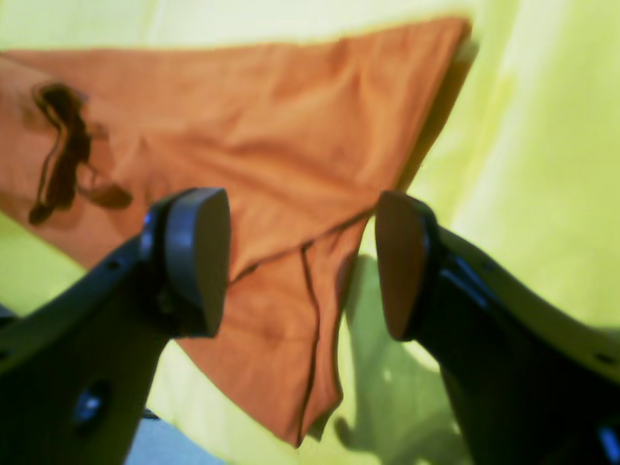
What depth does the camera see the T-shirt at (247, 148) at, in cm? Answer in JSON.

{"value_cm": 22.5}

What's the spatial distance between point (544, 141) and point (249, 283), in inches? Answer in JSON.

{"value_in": 6.8}

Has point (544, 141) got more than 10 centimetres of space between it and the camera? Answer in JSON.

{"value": true}

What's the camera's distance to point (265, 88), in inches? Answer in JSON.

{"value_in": 9.0}

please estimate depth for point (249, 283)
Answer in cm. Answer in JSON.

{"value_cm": 21.7}

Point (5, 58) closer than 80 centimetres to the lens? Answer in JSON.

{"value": true}

